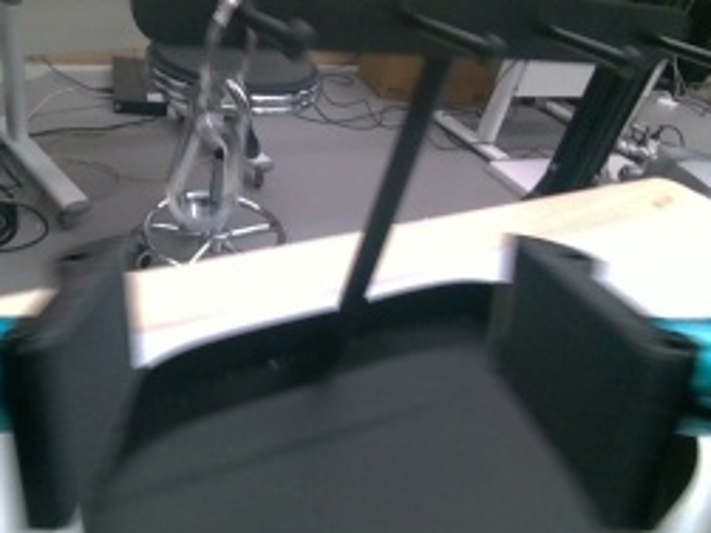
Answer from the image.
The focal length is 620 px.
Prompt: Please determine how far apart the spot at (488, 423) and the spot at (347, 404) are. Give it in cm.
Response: approximately 7.5cm

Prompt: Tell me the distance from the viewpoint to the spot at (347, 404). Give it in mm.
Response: approximately 315mm

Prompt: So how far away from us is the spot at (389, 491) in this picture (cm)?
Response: approximately 27.9cm

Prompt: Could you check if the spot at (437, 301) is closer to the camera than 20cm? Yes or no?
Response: no

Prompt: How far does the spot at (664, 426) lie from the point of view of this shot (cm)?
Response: approximately 7.7cm

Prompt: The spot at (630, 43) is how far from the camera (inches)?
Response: approximately 10.8in

